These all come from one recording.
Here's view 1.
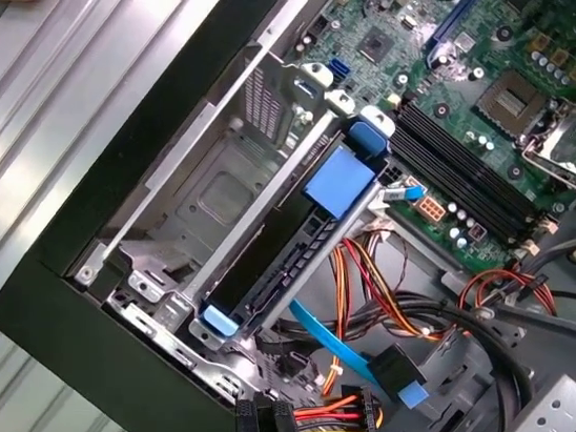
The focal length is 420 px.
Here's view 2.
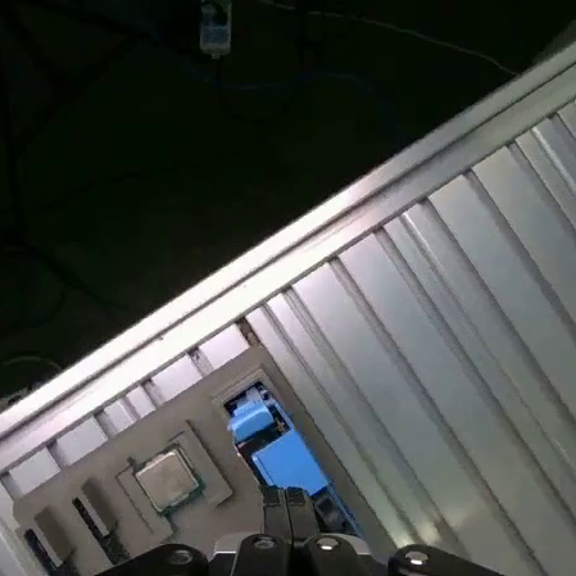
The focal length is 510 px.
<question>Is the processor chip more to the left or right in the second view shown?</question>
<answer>Left</answer>
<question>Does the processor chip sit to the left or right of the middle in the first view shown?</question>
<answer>Right</answer>
